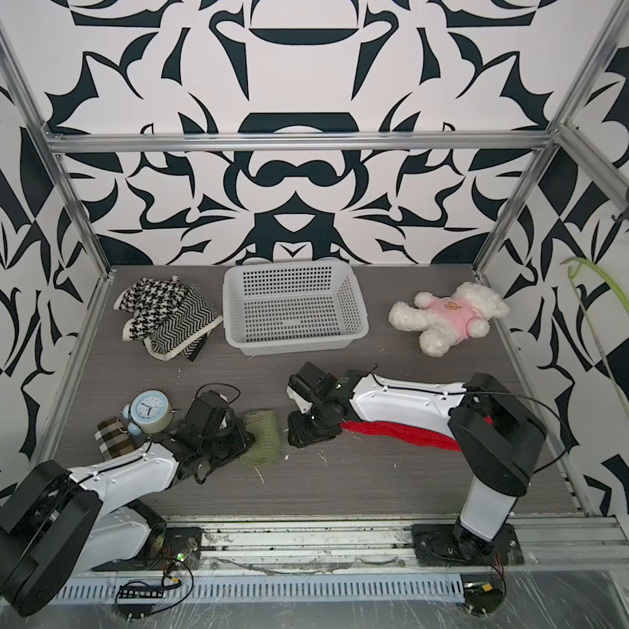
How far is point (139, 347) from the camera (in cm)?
101.9
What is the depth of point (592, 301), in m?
0.84
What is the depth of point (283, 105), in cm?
88.7
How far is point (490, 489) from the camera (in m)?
0.51
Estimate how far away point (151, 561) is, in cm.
68.1
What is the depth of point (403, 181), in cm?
104.8
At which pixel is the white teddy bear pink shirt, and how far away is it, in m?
(442, 322), 1.006 m
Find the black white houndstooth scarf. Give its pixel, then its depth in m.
(170, 316), 0.967 m
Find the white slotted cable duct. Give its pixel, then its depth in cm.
(102, 590), 71.4 cm
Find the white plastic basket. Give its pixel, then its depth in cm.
(271, 306), 112.0 cm
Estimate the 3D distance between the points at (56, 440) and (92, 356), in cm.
21.7
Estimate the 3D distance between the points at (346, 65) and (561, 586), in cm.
107.8
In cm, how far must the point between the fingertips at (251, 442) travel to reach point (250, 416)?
6.4
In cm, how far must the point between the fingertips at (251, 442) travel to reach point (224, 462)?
10.0
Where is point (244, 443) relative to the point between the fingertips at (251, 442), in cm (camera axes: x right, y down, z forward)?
-0.6, -3.4, -10.5
